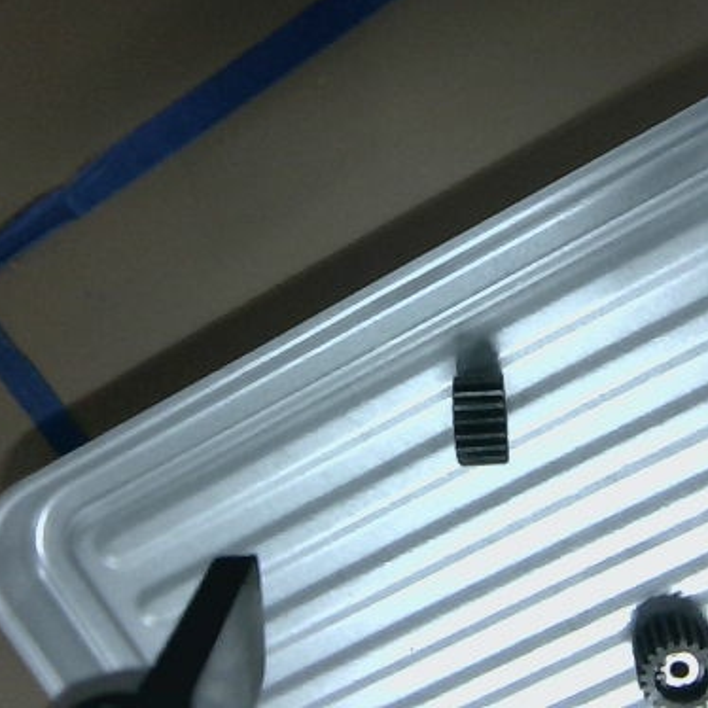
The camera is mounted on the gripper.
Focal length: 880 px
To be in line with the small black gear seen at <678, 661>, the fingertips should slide 42 millimetres right.
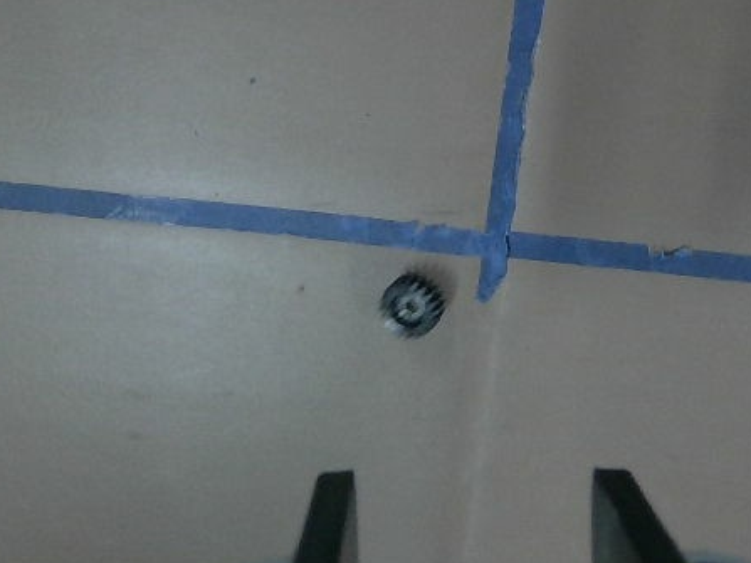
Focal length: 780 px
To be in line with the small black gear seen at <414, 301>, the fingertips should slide 13 millimetres left.
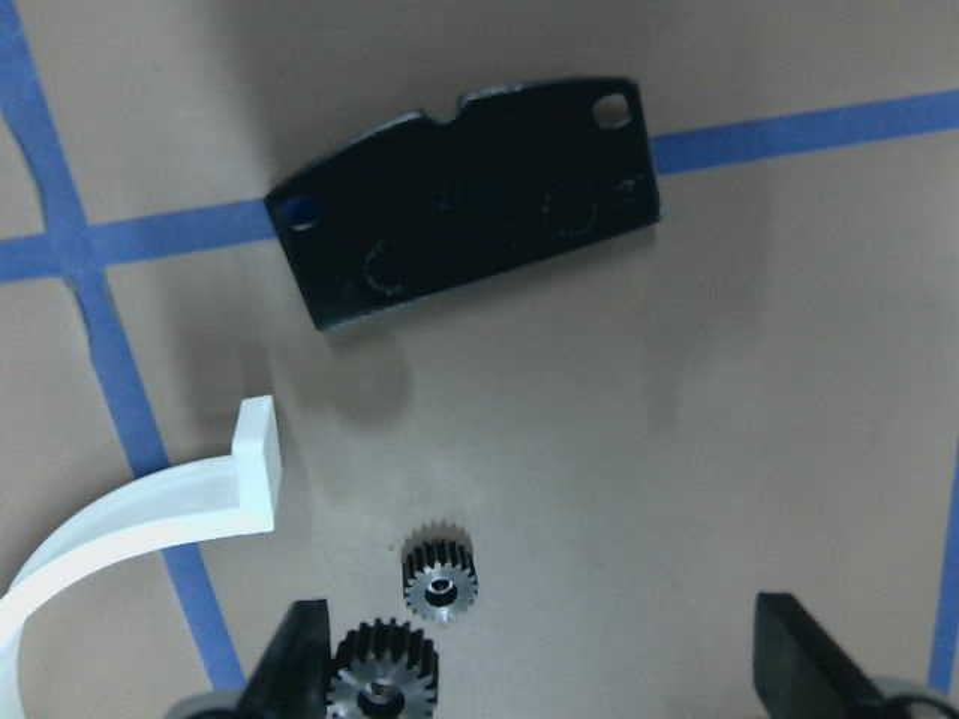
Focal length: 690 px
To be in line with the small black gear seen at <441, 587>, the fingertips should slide 25 millimetres left.
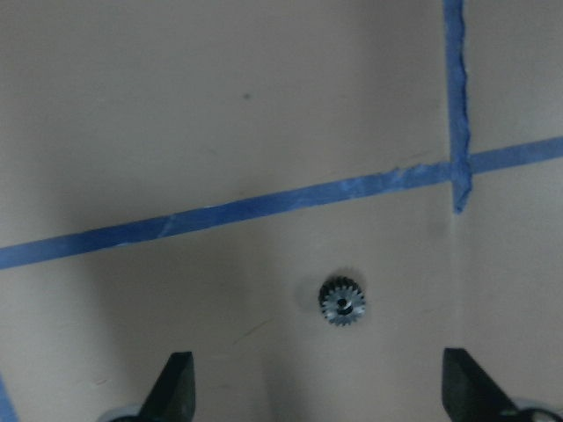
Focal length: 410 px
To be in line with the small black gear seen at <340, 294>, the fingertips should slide 15 millimetres right.
